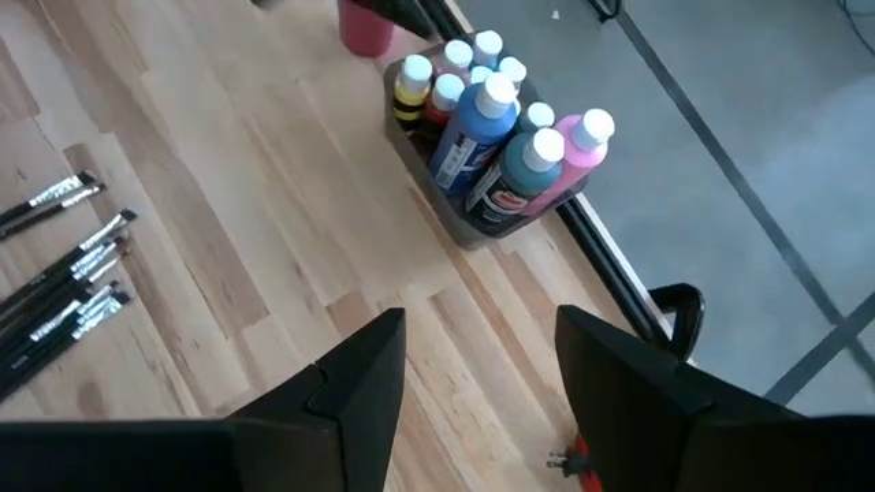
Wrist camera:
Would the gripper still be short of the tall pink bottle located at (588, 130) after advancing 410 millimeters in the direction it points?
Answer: Nope
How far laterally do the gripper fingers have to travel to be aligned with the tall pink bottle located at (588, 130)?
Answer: About 10.0 centimeters to the right, I think.
